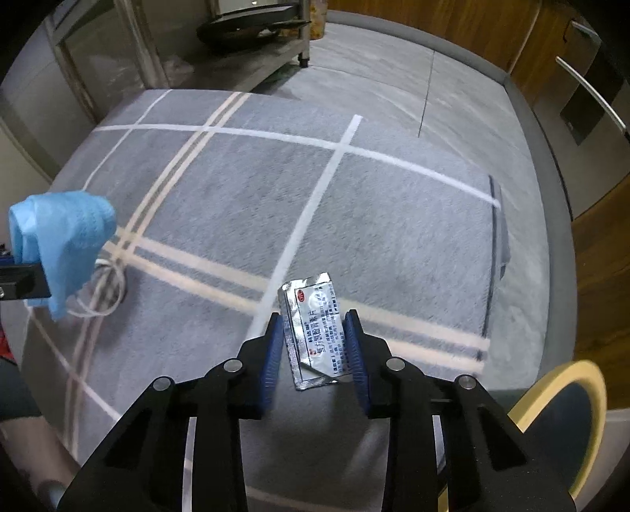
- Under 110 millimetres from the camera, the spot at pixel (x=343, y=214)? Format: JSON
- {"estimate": false}
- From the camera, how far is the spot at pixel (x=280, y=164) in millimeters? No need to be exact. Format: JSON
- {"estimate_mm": 168}
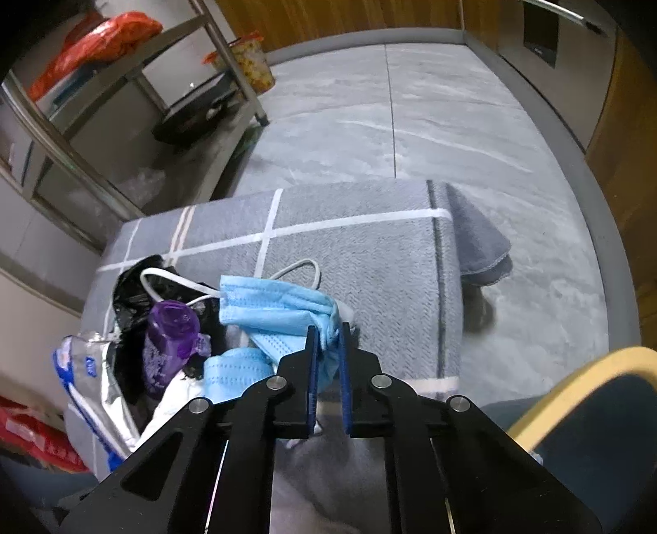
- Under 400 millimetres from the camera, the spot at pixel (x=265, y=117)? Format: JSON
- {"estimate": false}
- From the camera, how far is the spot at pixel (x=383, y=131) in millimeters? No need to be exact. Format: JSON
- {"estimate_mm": 577}
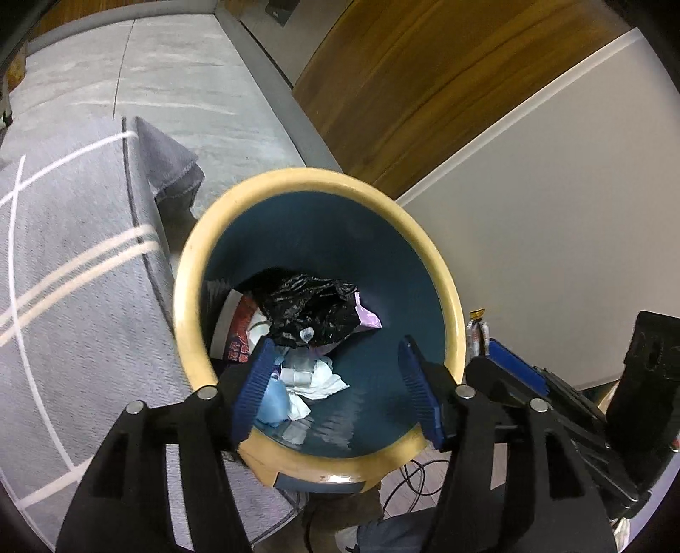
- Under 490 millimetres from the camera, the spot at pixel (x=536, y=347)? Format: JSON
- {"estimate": true}
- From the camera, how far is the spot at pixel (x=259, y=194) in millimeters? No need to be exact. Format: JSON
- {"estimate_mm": 188}
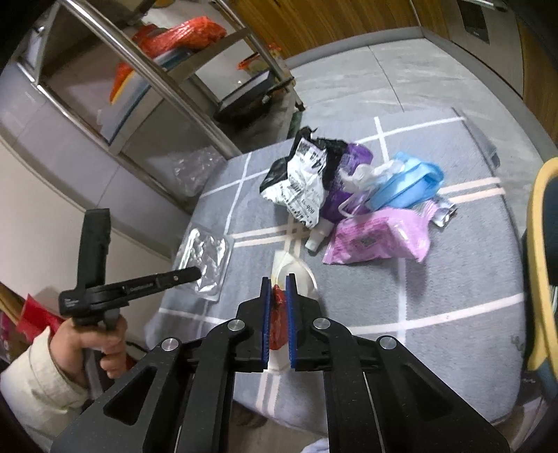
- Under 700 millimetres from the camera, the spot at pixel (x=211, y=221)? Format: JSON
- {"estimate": true}
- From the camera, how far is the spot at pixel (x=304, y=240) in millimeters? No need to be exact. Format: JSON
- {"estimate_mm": 250}
